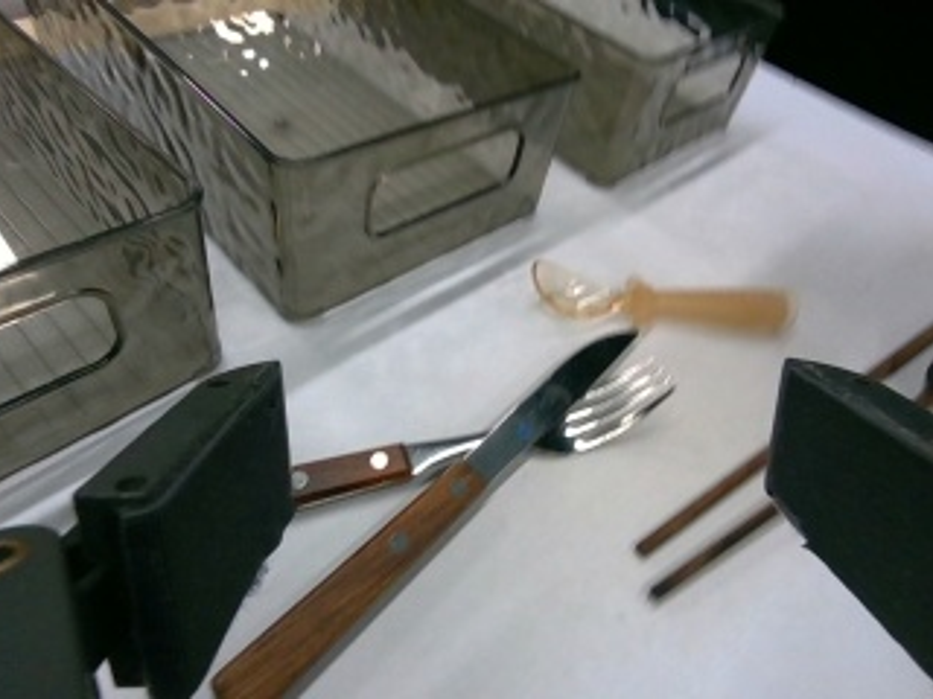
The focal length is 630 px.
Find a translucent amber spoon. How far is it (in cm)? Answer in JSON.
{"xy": [736, 310], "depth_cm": 28.9}
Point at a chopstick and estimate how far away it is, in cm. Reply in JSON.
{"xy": [709, 493], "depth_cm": 23.4}
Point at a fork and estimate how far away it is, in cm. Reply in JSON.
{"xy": [328, 479], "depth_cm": 20.3}
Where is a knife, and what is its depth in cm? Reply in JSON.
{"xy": [281, 662], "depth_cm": 16.6}
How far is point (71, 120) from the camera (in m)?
0.229
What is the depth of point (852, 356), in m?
0.301
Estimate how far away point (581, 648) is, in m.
0.190
